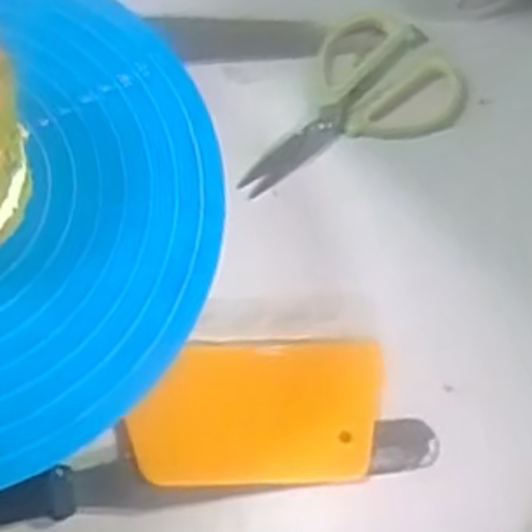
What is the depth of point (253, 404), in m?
0.54
